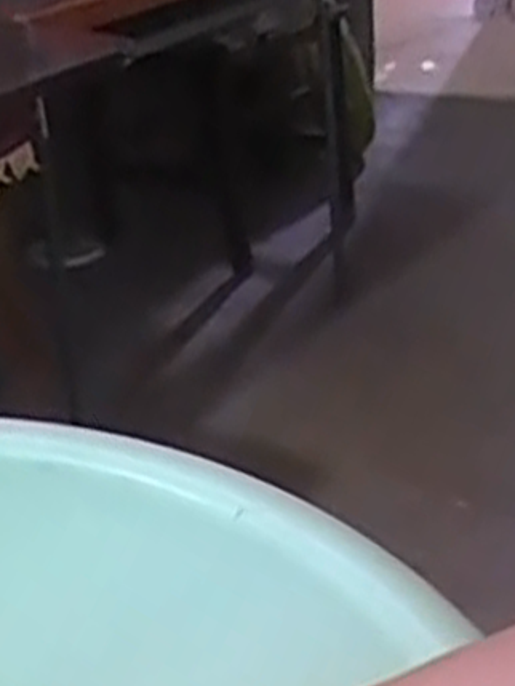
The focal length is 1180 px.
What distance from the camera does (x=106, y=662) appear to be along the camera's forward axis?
56.7cm

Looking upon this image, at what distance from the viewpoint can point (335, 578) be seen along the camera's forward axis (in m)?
0.458

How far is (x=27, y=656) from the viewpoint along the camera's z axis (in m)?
0.573

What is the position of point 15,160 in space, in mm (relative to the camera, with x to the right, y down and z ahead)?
(-233, -173, 1167)

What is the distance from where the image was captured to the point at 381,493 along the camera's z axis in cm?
158.7

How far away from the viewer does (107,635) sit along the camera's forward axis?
1.840 feet

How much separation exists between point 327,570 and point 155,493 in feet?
0.310

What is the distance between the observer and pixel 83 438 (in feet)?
1.764

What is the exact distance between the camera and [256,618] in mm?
534

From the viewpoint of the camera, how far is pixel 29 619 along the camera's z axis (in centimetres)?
56.6

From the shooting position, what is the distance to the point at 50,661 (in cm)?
57.2

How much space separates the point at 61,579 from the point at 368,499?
42.31 inches

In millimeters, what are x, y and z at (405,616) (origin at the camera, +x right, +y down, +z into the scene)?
(56, 103, 436)

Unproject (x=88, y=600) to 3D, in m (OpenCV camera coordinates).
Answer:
(-0.081, 0.123, 0.556)
